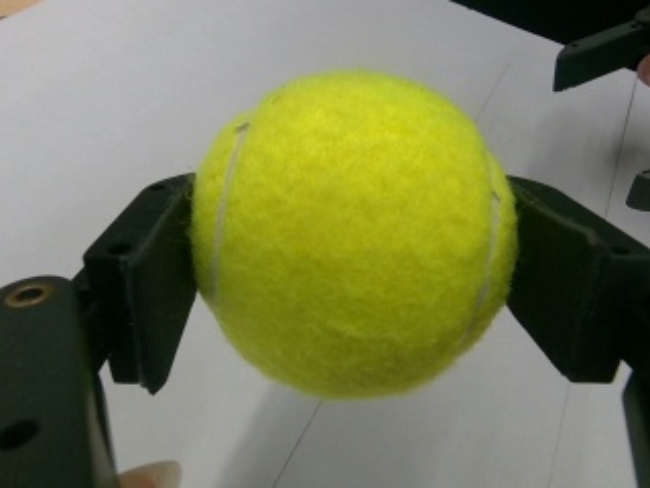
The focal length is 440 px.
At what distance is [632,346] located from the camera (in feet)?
0.245

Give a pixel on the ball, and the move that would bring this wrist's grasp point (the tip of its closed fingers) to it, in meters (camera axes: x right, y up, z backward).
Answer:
(354, 232), offset (0.001, -0.003, 0.049)

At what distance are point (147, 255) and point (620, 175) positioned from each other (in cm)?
31.2

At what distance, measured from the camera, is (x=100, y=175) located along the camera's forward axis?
0.732ft

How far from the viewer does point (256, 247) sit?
2.43 inches

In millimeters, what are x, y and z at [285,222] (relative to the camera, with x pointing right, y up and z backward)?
(-5, 3, -60)

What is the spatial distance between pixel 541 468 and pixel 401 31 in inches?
12.40

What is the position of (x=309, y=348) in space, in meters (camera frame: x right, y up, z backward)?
(-0.002, -0.015, -0.065)

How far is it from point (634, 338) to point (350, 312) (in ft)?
0.166

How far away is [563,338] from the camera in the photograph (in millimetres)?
82

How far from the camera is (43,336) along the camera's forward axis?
0.202 feet

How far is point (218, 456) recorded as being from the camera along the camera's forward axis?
0.523 ft

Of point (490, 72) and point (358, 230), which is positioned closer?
point (358, 230)

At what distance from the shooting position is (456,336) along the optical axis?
69 millimetres

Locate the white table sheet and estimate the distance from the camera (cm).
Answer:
(39,133), 23.3 cm

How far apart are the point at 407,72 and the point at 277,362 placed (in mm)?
296

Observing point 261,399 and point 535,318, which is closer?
point 535,318

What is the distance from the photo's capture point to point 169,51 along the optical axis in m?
0.291

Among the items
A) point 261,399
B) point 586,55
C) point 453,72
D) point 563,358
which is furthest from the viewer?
point 453,72
